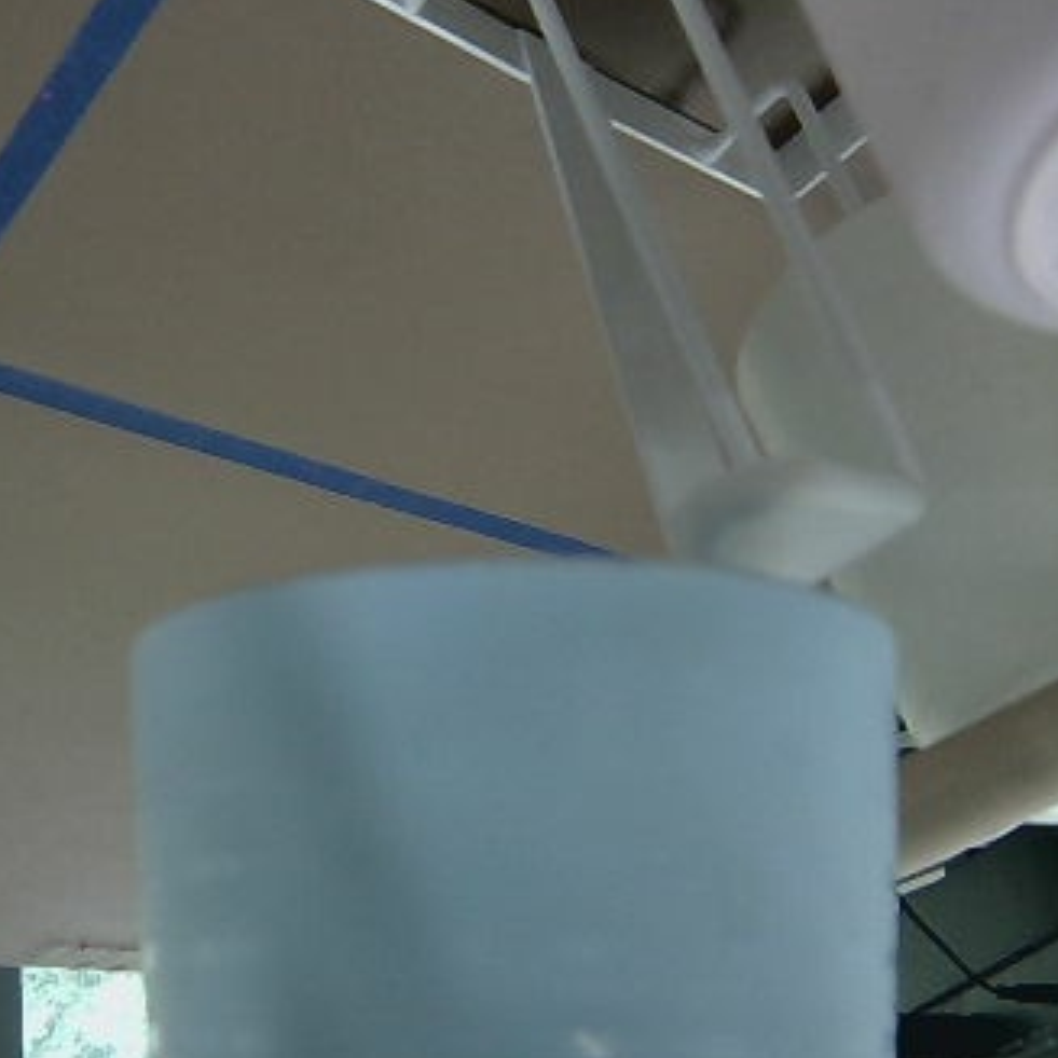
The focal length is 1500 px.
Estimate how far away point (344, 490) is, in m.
0.41
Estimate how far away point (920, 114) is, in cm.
11.5
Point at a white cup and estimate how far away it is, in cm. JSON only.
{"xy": [522, 842], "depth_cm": 9.0}
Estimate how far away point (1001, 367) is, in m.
0.21
